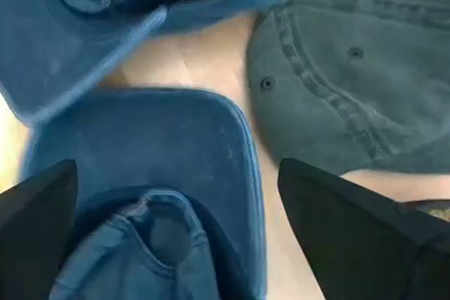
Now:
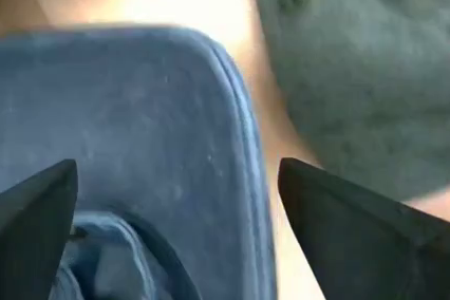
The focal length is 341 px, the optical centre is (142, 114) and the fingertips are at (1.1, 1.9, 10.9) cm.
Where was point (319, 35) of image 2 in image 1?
[279, 101]
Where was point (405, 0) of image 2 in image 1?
[318, 87]
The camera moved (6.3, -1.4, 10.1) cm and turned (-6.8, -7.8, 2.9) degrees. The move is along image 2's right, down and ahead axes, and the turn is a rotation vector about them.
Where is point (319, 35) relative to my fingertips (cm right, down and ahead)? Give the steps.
In image 1: (279, 101)
Lens distortion: small, but there's too little parallax to triangulate reliably
Estimated depth ≈ 11.7 cm
Right of the camera = (x - centre x) × depth / focal length = (319 - 142) × 11.7 / 341 = 6.1 cm
Down from the camera = (y - centre y) × depth / focal length = (35 - 114) × 11.7 / 341 = -2.7 cm
Offset = (right, down, depth) - fingertips = (6.1, -2.7, 11.7) - (1.1, 1.9, 10.9) = (5.0, -4.6, 0.8) cm
Between the fingers? no
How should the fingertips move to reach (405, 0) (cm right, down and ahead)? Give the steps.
In image 1: (318, 87)
Lens distortion: small, but there's too little parallax to triangulate reliably
Estimated depth ≈ 10.7 cm
Right of the camera = (x - centre x) × depth / focal length = (405 - 142) × 10.7 / 341 = 8.3 cm
Down from the camera = (y - centre y) × depth / focal length = (0 - 114) × 10.7 / 341 = -3.6 cm
Offset = (right, down, depth) - fingertips = (8.3, -3.6, 10.7) - (1.1, 1.9, 10.9) = (7.2, -5.5, -0.2) cm
Between the fingers? no
